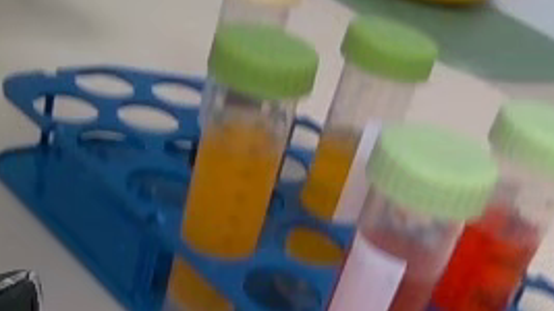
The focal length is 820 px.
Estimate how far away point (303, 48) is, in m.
0.264
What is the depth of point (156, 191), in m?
0.322
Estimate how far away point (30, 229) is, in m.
0.353
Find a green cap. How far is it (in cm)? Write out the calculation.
Pixel: (436, 173)
Edges: (373, 148), (490, 192)
Size in the image = √((490 - 373)² + (192 - 148)²) = 125 px
Physical size ≈ 3.2 cm
Depth = focal length × physical size / size in the image = 820 × 3.2 / 125 = 21.0 cm
